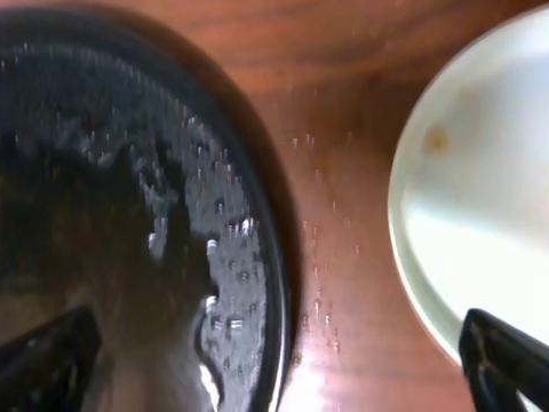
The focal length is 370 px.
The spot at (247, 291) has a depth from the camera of 0.213 m.
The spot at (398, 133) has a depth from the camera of 0.201 m.
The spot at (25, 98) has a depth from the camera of 0.244 m.
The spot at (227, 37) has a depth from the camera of 0.221 m.
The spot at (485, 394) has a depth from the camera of 0.085 m.
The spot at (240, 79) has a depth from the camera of 0.219 m.
